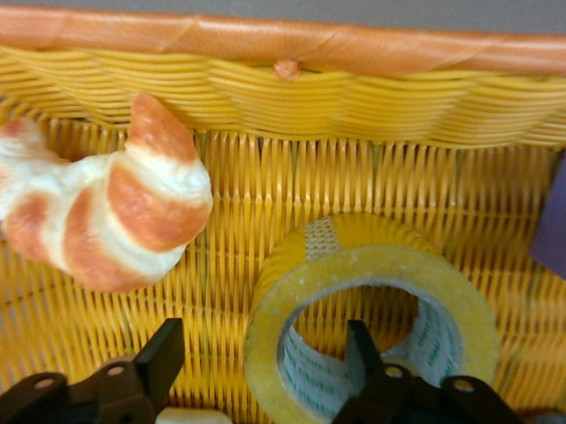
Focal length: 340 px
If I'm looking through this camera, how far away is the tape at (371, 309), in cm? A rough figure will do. 20 centimeters.
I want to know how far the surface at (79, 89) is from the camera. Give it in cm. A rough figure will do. 14 centimeters.
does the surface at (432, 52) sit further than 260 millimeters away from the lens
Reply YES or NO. NO.
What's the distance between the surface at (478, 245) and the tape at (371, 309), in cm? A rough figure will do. 7 centimeters.
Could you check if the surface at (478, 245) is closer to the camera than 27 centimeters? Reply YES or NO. YES.
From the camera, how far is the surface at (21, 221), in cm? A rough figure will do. 14 centimeters.
